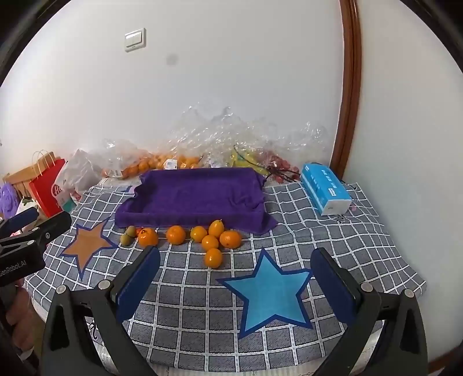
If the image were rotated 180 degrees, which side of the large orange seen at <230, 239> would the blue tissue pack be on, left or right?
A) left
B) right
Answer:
A)
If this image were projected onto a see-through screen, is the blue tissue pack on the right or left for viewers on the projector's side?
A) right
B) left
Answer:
A)
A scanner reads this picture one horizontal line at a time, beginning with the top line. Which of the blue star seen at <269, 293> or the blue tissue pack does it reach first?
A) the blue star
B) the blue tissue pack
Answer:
B)
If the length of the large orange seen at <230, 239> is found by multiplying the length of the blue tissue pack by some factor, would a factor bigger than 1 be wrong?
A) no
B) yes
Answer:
B)
